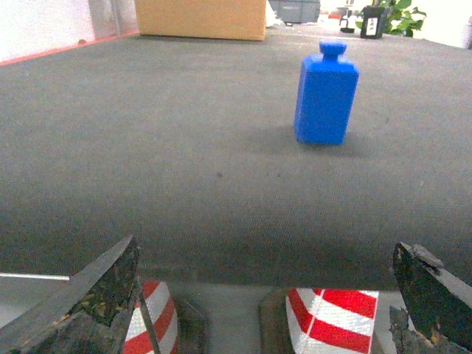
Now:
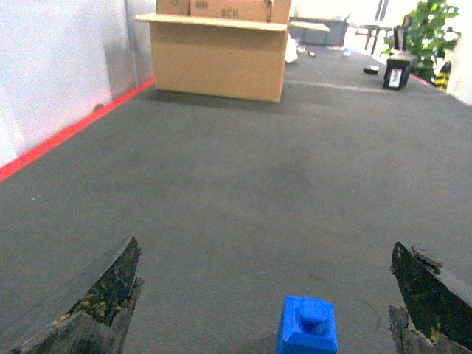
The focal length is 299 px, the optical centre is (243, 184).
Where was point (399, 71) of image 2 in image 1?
[375, 19]
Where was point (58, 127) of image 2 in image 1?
[43, 48]
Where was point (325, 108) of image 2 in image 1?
[308, 43]
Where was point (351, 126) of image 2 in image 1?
hidden
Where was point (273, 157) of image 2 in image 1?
[264, 60]
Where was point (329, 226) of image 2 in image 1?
hidden
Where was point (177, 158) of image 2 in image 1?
[170, 60]
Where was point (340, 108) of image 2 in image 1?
hidden
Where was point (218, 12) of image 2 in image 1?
out of view
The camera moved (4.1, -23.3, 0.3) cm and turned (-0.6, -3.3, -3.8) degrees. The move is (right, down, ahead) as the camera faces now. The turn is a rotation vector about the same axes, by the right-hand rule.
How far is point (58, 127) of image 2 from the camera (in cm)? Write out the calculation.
Match in image 1: (43, 48)
Lens distortion: small
With the camera's turn undone = (43, 48) rotated by (0.6, 3.3, 3.8) degrees = (75, 37)
Disparity in y = 37 - 127 = -90 px
Pixels from centre = 37 - 184 = -147 px
Depth = (focal length * move down - pixels from centre * move ahead) / disparity = (299 * (-23.3) - (-147) * 0.3) / (-90) = (-6966.7 - (-44.1)) / (-90) = -6922.6 / (-90) = 76.9 cm
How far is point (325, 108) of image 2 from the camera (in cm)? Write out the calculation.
Match in image 1: (308, 43)
Lens distortion: small
With the camera's turn undone = (308, 43) rotated by (0.6, 3.3, 3.8) degrees = (336, 42)
Disparity in y = 42 - 108 = -66 px
Pixels from centre = 42 - 184 = -142 px
Depth = (focal length * move down - pixels from centre * move ahead) / disparity = (299 * (-23.3) - (-142) * 0.3) / (-66) = (-6966.7 - (-42.6)) / (-66) = -6924.1 / (-66) = 104.9 cm
